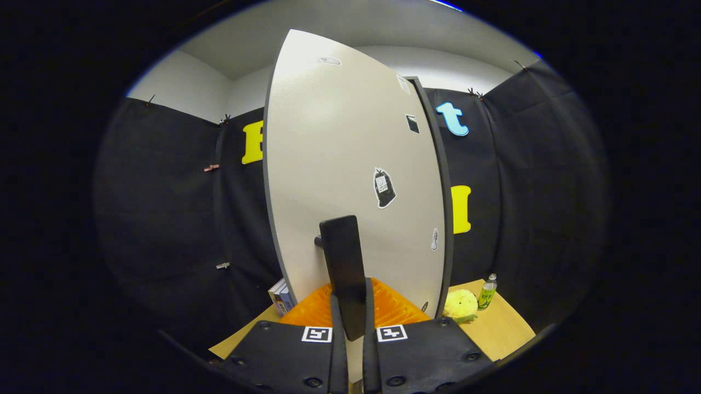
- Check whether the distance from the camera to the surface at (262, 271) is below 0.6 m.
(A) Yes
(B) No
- (B) No
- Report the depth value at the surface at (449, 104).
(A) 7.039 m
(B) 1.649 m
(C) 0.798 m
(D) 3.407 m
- (C) 0.798 m
